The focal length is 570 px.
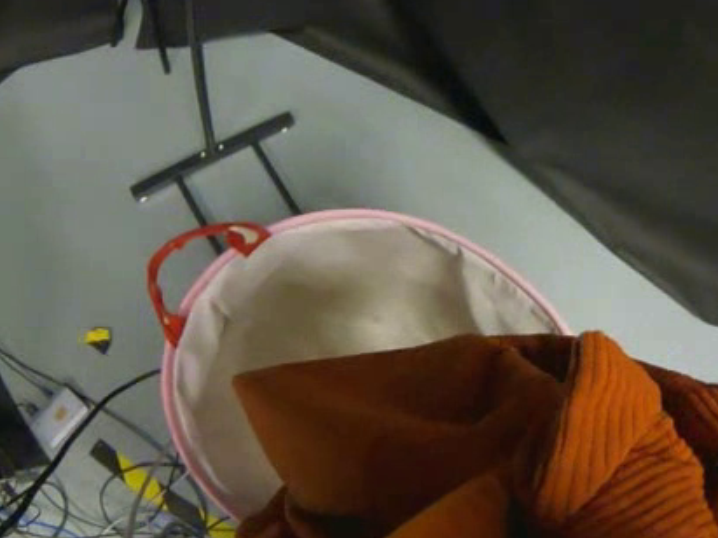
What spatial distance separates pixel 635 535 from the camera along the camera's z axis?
7.7 centimetres

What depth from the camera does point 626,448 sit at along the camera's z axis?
93 mm

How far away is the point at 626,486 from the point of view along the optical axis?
0.285 feet

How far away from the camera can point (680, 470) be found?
8.6 cm

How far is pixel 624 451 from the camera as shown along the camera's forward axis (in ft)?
0.306

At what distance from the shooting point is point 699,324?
0.642m

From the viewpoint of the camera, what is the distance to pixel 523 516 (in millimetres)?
96

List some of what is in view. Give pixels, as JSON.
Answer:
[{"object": "laundry hamper", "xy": [207, 393]}, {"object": "sweater", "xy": [556, 428]}, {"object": "pale grey floor", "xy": [32, 184]}]
